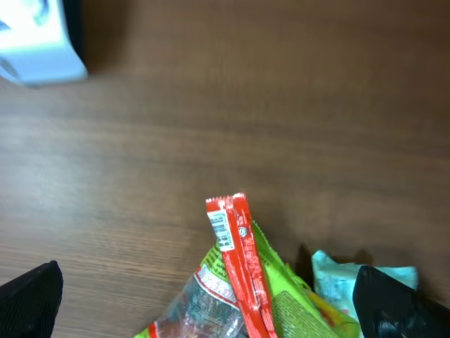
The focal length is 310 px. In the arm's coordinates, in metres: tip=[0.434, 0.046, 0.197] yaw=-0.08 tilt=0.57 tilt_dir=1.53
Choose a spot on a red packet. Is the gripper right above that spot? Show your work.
Red packet: pixel (228, 212)
Where the gripper would land: (214, 238)
Error right in the picture ≈ 0.011 m
Error up in the picture ≈ 0.020 m
Picture right, in the arm's axes = (cos(yaw), sin(yaw)) = (cos(-0.08), sin(-0.08)) = (0.997, -0.080)
Picture up, in the arm's axes = (-sin(yaw), cos(yaw)) = (0.080, 0.997)
Move = error right × picture right + error up × picture up = 0.011 × (0.997, -0.080) + 0.020 × (0.080, 0.997) = (0.013, 0.019) m
New position = tip + move = (0.434, 0.046) + (0.013, 0.019) = (0.447, 0.065) m
Length of the move = √(0.013² + 0.019²) = 0.023 m
Lined up (within 0.02 m)? 0.023 ≥ 0.02, so no
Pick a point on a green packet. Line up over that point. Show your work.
Green packet: pixel (202, 314)
Where the gripper would land: (214, 238)
Error right in the picture ≈ -0.010 m
Error up in the picture ≈ -0.065 m
Picture right, in the arm's axes = (cos(yaw), sin(yaw)) = (cos(-0.08), sin(-0.08)) = (0.997, -0.080)
Picture up, in the arm's axes = (-sin(yaw), cos(yaw)) = (0.080, 0.997)
Move = error right × picture right + error up × picture up = -0.010 × (0.997, -0.080) + (-0.065) × (0.080, 0.997) = (-0.015, -0.064) m
New position = tip + move = (0.434, 0.046) + (-0.015, -0.064) = (0.419, -0.018) m
Length of the move = √((-0.015)² + (-0.064)²) = 0.066 m
Already lined up (within 0.02 m)? 0.066 ≥ 0.02, so no
